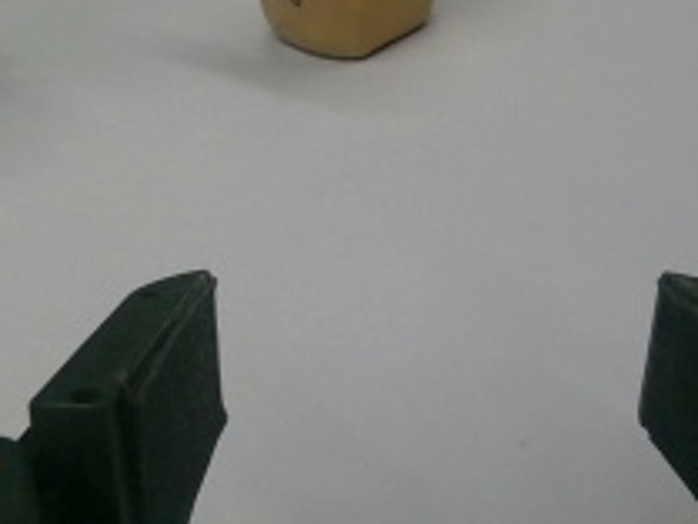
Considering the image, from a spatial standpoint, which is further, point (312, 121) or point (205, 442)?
point (312, 121)

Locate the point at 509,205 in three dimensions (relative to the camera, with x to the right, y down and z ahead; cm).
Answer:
(5.1, -1.8, 22.8)

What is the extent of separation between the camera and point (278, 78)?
325 millimetres

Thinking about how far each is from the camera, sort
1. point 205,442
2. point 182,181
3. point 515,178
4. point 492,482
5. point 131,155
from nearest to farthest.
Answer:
point 205,442 < point 492,482 < point 515,178 < point 182,181 < point 131,155

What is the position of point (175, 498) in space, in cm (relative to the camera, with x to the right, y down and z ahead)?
(-2.0, 2.7, 8.2)

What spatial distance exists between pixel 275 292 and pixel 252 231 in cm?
3.3

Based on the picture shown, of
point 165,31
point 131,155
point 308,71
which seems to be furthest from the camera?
point 165,31

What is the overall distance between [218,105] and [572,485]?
0.23 m

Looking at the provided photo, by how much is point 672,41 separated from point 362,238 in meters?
0.16

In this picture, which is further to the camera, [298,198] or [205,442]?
[298,198]

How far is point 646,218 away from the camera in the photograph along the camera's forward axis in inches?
8.33

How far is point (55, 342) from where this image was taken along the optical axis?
8.54 inches

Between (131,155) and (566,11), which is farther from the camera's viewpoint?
(566,11)

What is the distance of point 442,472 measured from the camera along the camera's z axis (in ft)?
0.52

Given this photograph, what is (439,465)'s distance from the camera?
0.16 metres

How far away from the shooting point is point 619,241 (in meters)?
0.21

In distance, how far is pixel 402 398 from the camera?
0.18 meters

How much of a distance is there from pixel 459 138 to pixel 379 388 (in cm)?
11.7

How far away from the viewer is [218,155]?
28.4 cm

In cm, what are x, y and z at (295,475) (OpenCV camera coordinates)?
(-1.2, 4.9, 16.6)

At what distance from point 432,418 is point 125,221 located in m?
0.14

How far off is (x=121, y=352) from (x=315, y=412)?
0.10 metres

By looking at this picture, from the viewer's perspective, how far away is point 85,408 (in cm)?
6.9
